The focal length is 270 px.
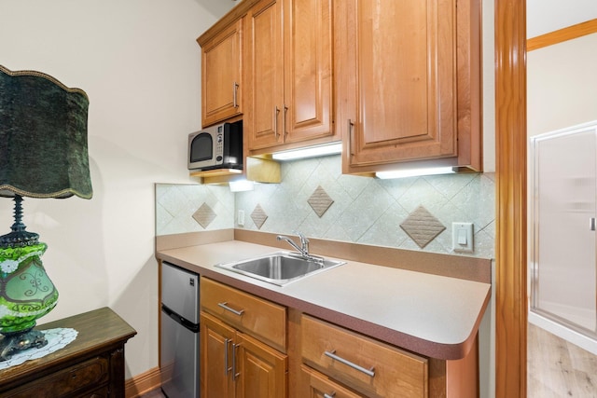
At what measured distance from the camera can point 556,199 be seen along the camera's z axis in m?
2.50

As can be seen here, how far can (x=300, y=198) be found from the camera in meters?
1.79

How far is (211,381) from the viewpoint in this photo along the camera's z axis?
4.51 feet

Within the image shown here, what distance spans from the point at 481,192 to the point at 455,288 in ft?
1.34

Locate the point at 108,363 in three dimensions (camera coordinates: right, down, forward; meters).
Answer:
(-0.87, 0.76, 1.24)

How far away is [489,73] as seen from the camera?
107 centimetres

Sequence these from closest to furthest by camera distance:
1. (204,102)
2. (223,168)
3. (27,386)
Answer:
(27,386), (223,168), (204,102)

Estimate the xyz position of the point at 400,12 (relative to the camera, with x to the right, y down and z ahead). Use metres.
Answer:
(0.39, -0.72, 1.04)

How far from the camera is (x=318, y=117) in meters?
1.29

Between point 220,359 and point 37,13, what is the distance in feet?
6.66

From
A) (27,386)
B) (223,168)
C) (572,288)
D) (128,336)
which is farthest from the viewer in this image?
(572,288)

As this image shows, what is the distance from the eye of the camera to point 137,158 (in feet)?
5.83

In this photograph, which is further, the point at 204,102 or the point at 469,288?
the point at 204,102

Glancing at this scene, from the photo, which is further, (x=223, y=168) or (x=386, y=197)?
(x=223, y=168)

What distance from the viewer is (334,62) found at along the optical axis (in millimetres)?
1247

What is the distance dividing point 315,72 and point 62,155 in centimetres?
110

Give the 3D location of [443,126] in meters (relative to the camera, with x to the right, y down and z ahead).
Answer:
(0.51, -0.25, 0.94)

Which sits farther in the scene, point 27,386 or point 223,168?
point 223,168

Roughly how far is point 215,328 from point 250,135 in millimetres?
1070

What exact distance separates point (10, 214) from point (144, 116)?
88 cm

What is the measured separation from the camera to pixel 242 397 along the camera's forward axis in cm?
119

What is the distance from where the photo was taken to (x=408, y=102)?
1017 mm

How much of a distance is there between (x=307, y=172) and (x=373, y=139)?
2.28ft
